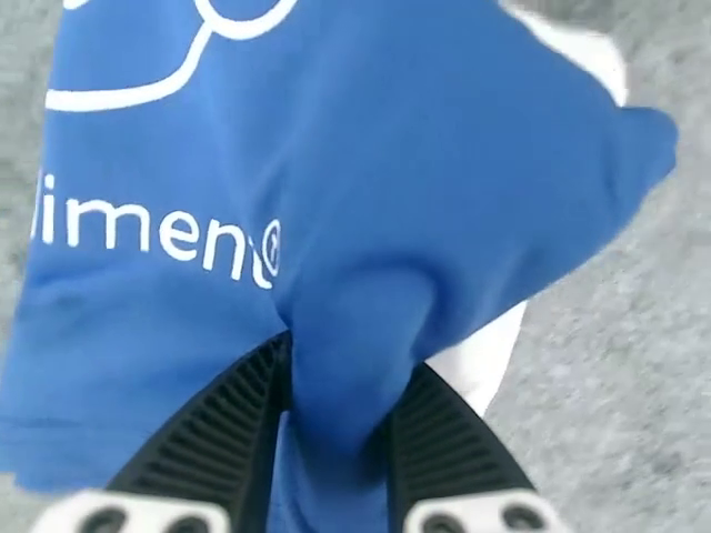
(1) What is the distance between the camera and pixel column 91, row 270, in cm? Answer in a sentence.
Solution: The estimated depth of pixel column 91, row 270 from the camera is 14 centimeters.
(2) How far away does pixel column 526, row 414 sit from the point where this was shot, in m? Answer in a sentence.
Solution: Seen from the camera, pixel column 526, row 414 lies at a depth of 0.21 meters.
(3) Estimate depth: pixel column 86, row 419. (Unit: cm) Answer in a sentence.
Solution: The depth of pixel column 86, row 419 is 14 centimeters.
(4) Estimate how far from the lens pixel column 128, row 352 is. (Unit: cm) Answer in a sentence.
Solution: The depth of pixel column 128, row 352 is 14 centimeters.
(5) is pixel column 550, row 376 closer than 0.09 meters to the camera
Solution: No.
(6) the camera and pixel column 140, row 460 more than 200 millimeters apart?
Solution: No.
